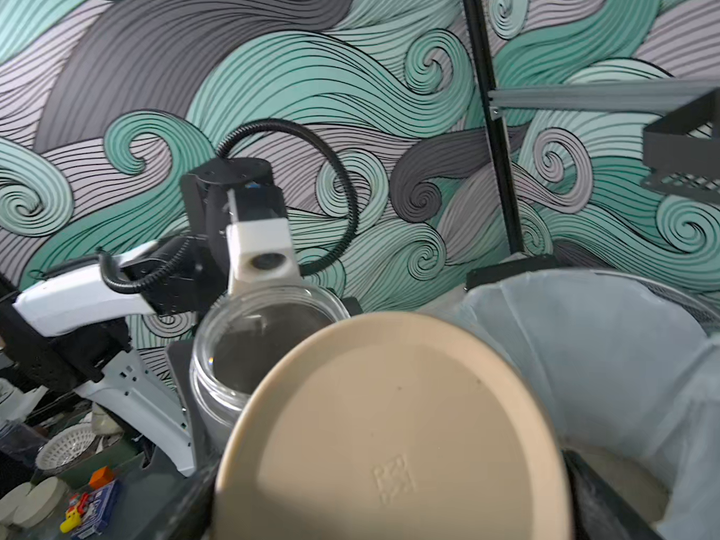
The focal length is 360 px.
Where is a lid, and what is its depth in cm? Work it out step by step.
Position in the image: (391, 477)
Edges: (227, 450), (559, 450)
Apparent size = 559 − 227 = 332 px
True size ≈ 7.4 cm
Depth = focal length × true size ÷ apparent size = 360 × 7.4 ÷ 332 = 8.0 cm
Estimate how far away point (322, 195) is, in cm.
80.3
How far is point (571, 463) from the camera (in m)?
0.089
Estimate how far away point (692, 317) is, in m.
0.314
